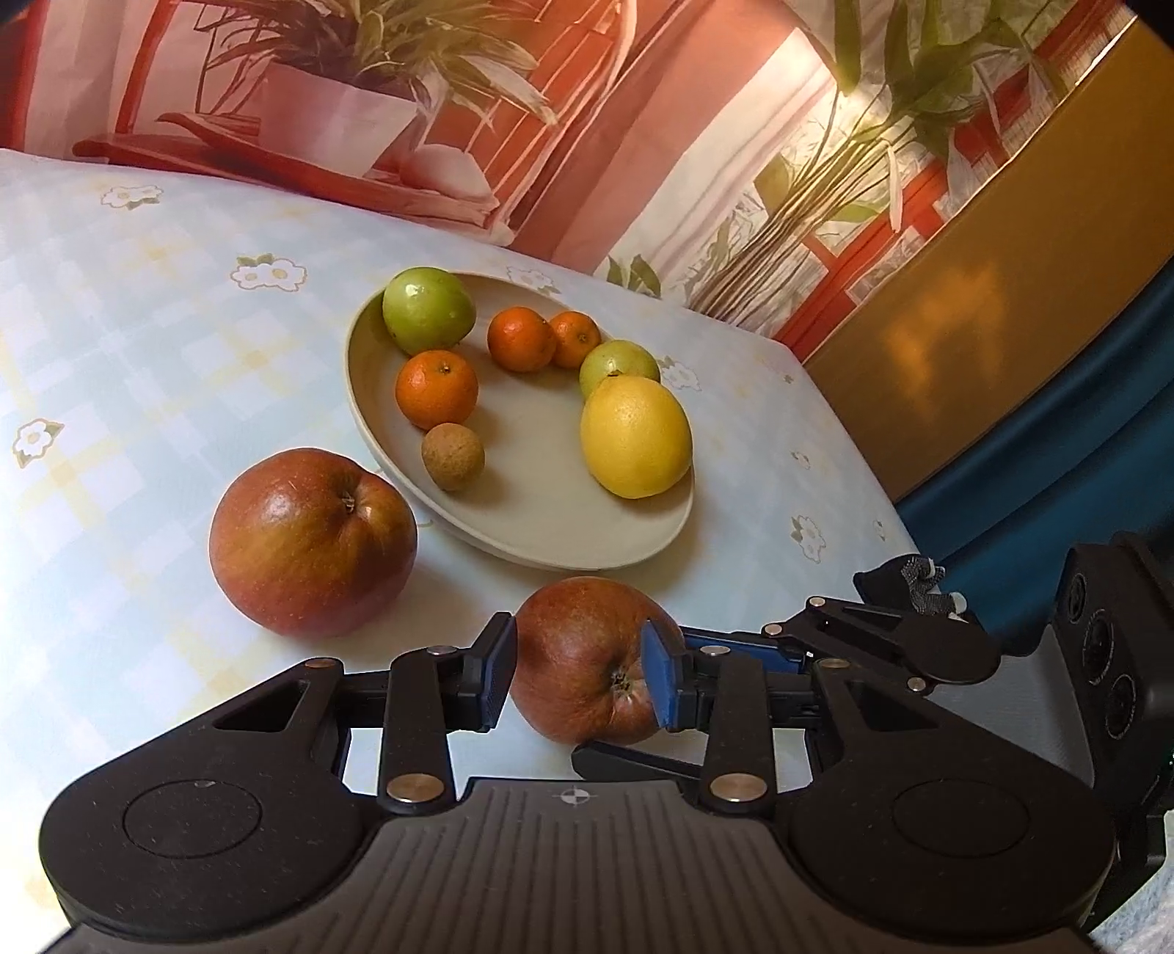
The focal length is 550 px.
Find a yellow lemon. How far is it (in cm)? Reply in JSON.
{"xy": [633, 428], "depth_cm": 26.0}
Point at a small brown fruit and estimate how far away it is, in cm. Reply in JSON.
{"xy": [454, 452], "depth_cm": 22.2}
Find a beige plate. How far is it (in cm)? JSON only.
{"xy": [536, 508], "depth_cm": 25.7}
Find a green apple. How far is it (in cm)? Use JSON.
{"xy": [430, 310], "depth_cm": 24.4}
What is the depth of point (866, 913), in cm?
3.6
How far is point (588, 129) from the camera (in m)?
0.425
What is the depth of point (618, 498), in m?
0.290
